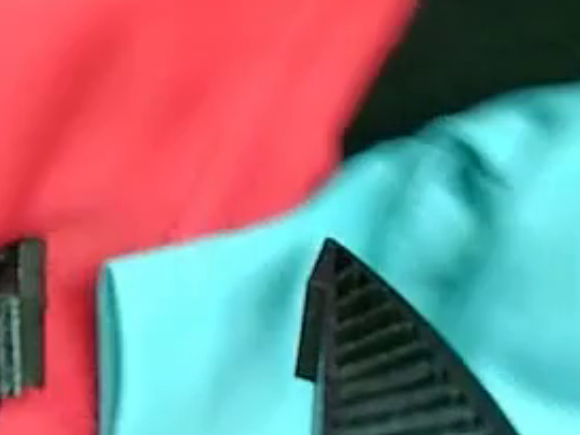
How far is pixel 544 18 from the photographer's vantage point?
143mm

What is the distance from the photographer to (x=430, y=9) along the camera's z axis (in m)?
0.141

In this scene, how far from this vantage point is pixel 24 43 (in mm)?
124

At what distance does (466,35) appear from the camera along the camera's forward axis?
142 millimetres
